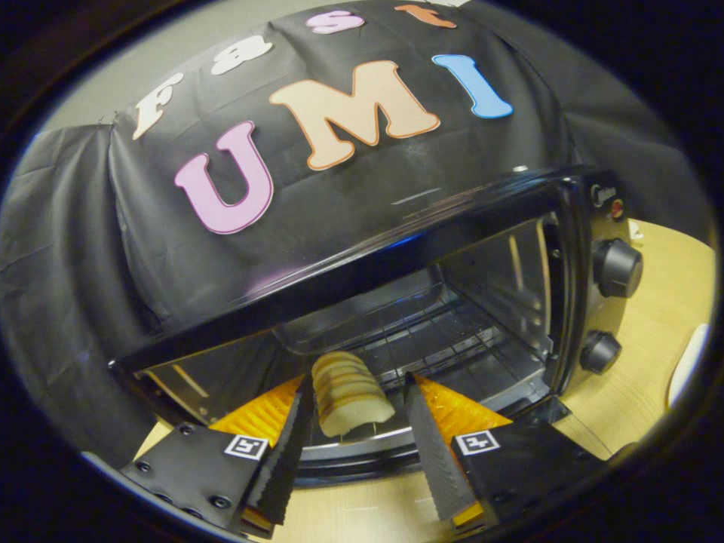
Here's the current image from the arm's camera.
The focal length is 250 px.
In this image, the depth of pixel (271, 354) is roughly 25 centimetres.
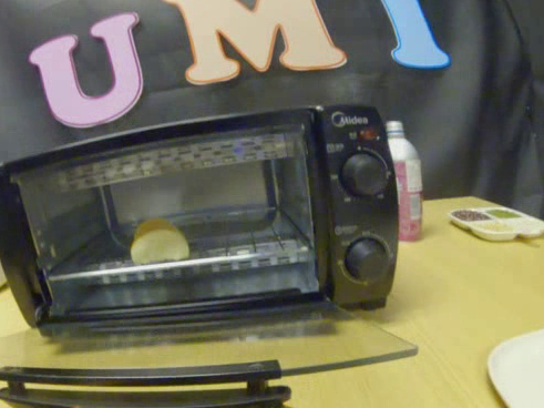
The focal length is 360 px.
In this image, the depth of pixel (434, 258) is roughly 45 centimetres.
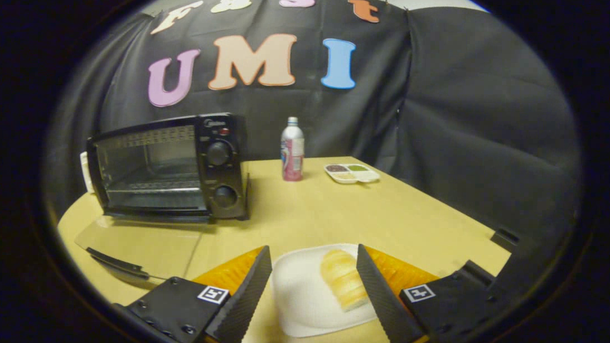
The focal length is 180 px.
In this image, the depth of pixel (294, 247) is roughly 25 centimetres.
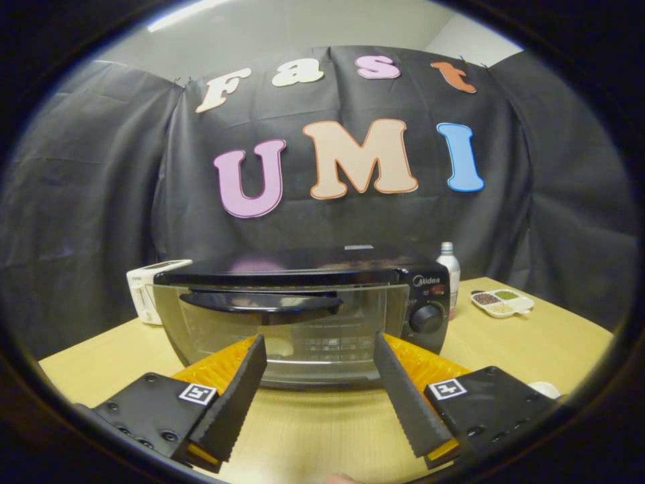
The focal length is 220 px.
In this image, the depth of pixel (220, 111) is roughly 73 centimetres.
